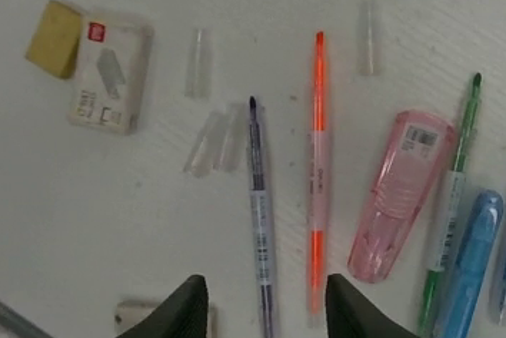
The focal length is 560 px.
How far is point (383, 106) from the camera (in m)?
0.265
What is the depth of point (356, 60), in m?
0.263
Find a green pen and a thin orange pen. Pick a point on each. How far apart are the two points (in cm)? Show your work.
Green pen: pixel (452, 191), depth: about 26.0 cm
Thin orange pen: pixel (319, 202), depth: about 27.6 cm
Offset in the image plane: about 6.0 cm
Depth offset = 27.6 - 26.0 = 1.6 cm
Straight-line distance = sqrt(offset in the image plane^2 + depth offset^2) = sqrt(6.0^2 + 1.6^2) = 6.2 cm
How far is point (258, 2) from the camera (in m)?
0.266
